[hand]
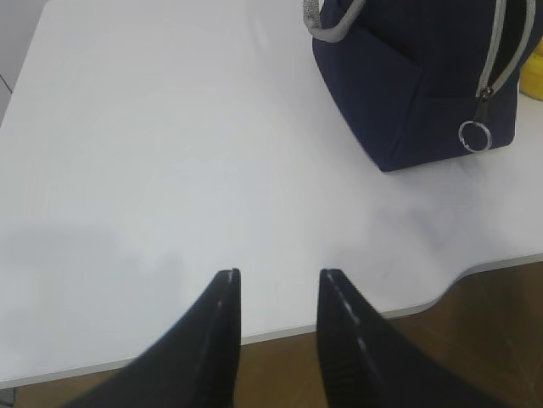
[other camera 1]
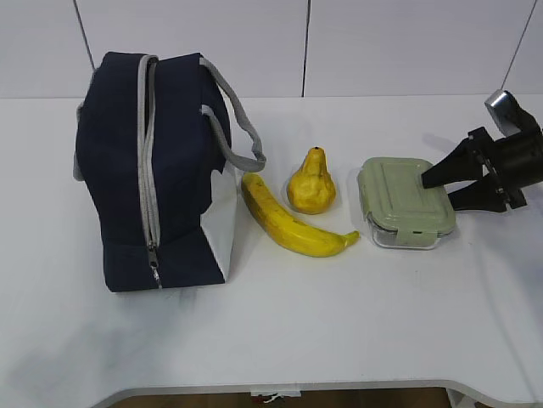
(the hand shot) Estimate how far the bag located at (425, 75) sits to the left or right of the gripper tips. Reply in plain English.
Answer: Roughly 11.7 cm right for the bag located at (425, 75).
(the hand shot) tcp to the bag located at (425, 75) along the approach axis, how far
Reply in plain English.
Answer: 24.0 cm forward.
